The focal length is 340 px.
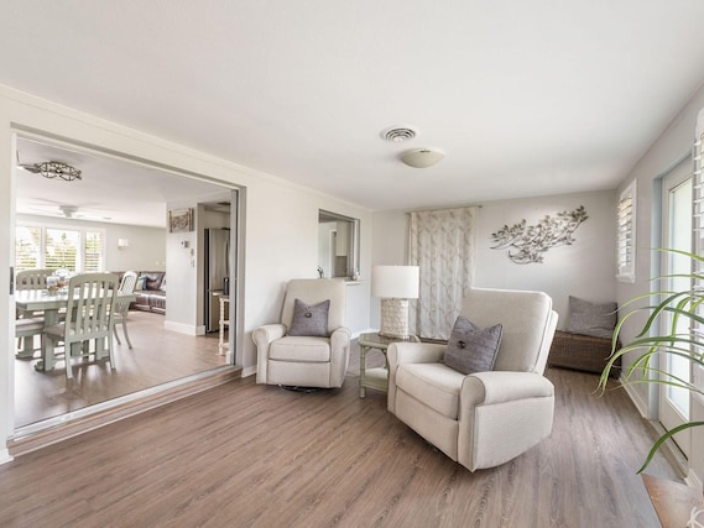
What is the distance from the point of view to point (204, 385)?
3.14 m

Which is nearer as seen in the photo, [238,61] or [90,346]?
[238,61]

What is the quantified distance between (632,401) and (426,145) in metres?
2.91

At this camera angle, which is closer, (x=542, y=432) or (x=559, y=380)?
(x=542, y=432)

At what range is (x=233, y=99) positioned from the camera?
2065mm

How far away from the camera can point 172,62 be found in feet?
5.57

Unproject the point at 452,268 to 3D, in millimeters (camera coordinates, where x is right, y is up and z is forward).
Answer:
(1523, -78, 5235)

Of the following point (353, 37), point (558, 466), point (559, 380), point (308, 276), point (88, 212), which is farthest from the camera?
point (88, 212)

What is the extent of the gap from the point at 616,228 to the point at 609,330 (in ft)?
4.01

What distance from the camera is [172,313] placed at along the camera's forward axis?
5.59 m

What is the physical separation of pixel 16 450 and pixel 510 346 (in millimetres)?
3199

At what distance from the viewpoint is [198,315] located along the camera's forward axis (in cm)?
530

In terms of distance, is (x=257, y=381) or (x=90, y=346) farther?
(x=90, y=346)

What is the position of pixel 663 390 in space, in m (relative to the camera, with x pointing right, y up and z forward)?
(2.35, -0.95, 2.63)

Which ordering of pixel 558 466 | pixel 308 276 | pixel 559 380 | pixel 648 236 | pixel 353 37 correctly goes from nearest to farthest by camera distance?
1. pixel 353 37
2. pixel 558 466
3. pixel 648 236
4. pixel 559 380
5. pixel 308 276

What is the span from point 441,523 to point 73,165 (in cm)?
448

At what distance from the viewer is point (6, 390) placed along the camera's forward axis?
199 centimetres

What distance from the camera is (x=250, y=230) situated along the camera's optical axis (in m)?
3.56

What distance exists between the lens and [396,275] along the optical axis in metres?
2.94

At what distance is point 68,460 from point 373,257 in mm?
4751

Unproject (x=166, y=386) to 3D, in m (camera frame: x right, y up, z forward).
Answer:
(-1.63, -1.08, 2.94)

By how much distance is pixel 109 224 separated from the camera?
8.04 meters

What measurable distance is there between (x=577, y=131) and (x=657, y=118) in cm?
44
